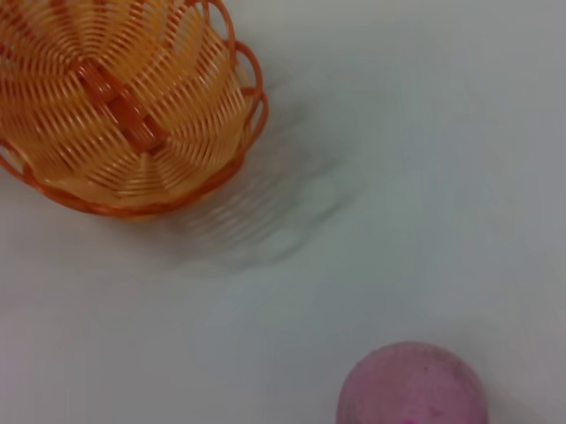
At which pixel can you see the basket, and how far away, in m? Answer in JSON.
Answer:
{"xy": [116, 102], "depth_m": 0.274}

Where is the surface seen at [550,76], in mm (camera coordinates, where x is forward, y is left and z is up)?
(298, -144, 75)

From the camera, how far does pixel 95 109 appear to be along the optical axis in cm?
27.1

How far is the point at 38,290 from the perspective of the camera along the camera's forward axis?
0.239 metres

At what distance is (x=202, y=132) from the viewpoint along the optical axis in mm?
262

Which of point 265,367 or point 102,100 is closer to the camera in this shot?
point 265,367

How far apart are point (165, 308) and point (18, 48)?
15.5 cm

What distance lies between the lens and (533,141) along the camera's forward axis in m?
0.276

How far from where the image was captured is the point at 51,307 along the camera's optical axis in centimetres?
23.4

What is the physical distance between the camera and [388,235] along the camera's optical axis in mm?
250

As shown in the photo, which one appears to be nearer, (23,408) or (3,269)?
(23,408)

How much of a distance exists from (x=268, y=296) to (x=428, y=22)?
0.194 m

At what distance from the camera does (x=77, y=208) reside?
221 millimetres

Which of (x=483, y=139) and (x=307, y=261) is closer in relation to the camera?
(x=307, y=261)

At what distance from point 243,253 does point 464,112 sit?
14.1 cm

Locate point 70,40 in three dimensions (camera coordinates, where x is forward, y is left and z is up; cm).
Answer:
(28.4, 11.5, 9.1)

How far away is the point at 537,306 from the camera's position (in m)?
0.233

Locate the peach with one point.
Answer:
[414, 385]

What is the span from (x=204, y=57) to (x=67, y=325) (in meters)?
0.142
